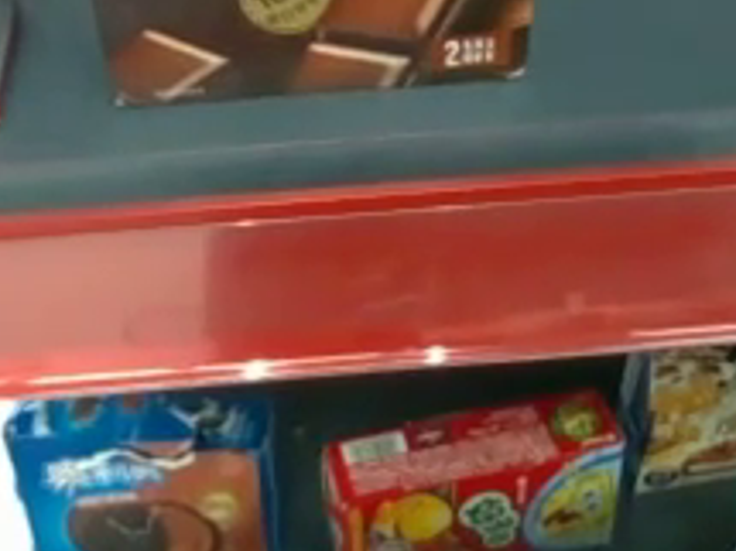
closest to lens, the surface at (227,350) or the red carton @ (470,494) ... the surface at (227,350)
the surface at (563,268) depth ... 0.220 m
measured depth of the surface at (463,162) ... 0.217 m
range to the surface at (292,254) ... 0.211 m
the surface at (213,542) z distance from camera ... 0.542 m
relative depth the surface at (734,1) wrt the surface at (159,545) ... -0.288 m
